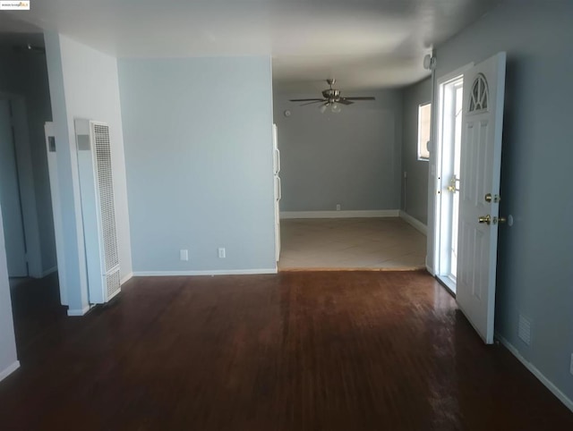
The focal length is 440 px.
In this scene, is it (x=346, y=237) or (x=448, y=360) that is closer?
(x=448, y=360)

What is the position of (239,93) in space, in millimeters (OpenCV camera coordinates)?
(-509, -1323, 4750)

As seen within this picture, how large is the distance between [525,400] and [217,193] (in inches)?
137

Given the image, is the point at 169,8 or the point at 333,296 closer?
the point at 169,8

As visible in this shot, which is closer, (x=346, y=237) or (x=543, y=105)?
(x=543, y=105)

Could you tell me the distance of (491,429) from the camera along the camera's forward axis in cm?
221

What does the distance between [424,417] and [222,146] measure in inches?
135

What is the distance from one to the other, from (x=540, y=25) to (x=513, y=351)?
2.08 meters

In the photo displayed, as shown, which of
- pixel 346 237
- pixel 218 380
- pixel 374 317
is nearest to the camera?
pixel 218 380

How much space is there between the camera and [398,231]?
7312 mm

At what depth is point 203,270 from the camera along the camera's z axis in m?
5.05

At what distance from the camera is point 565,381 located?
239 centimetres

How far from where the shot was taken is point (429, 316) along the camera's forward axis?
369 cm

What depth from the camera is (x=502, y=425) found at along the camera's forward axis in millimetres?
2242

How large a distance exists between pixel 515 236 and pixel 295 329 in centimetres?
175

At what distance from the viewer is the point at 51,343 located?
334cm

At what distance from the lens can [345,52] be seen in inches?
179

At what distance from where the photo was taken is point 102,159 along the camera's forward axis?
13.2ft

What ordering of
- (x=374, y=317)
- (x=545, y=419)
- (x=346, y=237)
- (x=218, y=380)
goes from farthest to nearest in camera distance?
(x=346, y=237) > (x=374, y=317) > (x=218, y=380) > (x=545, y=419)

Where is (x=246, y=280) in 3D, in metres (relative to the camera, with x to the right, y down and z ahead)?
(-0.44, 0.71, 4.82)

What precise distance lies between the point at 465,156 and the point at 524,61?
90 centimetres

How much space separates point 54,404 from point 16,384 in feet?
1.37

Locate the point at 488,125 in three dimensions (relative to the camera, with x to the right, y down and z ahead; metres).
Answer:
(1.38, -0.61, 2.99)
